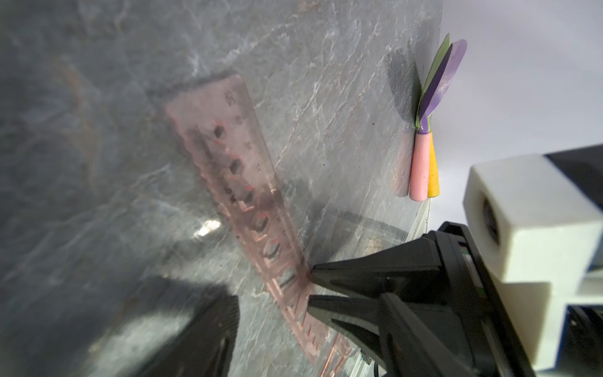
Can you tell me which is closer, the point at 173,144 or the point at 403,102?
the point at 173,144

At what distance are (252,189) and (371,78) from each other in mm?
126

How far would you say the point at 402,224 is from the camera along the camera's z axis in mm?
352

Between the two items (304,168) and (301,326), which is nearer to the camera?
(304,168)

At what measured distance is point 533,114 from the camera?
31.9 cm

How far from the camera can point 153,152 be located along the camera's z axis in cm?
6.2

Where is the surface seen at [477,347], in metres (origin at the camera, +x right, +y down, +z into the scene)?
(0.073, 0.063, 0.088)

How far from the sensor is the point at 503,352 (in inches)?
3.52

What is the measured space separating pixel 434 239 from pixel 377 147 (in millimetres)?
94

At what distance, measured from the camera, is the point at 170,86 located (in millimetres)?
62

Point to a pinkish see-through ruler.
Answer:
(228, 156)

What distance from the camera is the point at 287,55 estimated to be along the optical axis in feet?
0.308

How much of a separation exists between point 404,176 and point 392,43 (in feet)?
0.549

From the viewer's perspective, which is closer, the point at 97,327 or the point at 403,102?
the point at 97,327

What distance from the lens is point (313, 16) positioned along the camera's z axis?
3.99 inches

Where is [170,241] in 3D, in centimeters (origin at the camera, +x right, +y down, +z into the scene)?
(-4.5, 1.7, 7.1)

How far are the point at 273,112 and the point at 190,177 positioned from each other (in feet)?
0.142

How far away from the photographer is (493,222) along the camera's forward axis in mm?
69
